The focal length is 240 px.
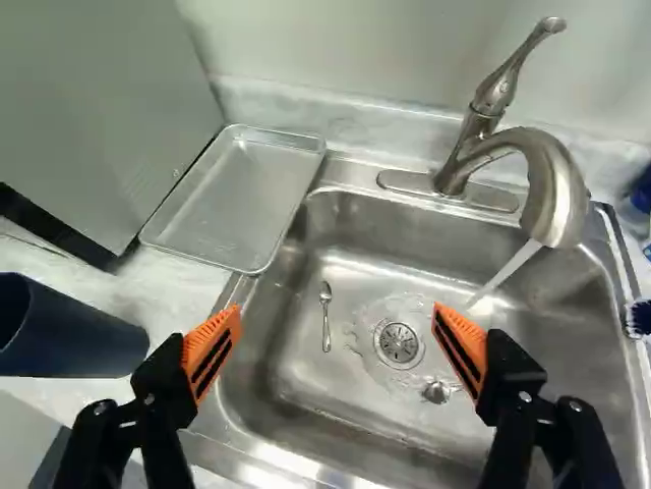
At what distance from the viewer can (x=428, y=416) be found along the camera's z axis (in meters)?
0.47

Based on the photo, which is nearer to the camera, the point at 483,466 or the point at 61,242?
the point at 61,242

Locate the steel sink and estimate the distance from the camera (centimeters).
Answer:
[407, 286], 58.7 centimeters

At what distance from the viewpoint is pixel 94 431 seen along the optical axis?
3.57 inches

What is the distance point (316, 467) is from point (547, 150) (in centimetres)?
40.2

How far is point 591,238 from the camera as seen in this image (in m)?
0.41

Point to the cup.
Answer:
[76,330]

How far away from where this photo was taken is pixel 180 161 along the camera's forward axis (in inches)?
17.39

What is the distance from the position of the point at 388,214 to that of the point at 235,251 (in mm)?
295

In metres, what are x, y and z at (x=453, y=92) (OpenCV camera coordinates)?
(0.205, -0.282, 0.417)

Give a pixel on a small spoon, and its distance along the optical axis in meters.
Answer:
[326,317], 0.565 meters

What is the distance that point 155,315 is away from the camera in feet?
1.18

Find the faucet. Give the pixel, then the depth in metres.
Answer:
(554, 195), 0.208 metres

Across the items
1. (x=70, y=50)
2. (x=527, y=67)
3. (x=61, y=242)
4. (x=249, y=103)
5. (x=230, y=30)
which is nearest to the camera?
(x=70, y=50)

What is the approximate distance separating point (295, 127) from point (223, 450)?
22.17 inches

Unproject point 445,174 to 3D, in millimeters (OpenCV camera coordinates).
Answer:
(191, -139, 421)

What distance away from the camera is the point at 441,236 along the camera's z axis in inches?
19.46

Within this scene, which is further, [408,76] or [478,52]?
[408,76]

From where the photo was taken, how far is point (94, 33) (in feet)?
0.88

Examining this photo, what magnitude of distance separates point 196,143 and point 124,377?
0.41 m

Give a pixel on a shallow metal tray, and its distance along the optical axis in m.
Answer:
[232, 199], 0.465 m

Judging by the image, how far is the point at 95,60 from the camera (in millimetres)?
278
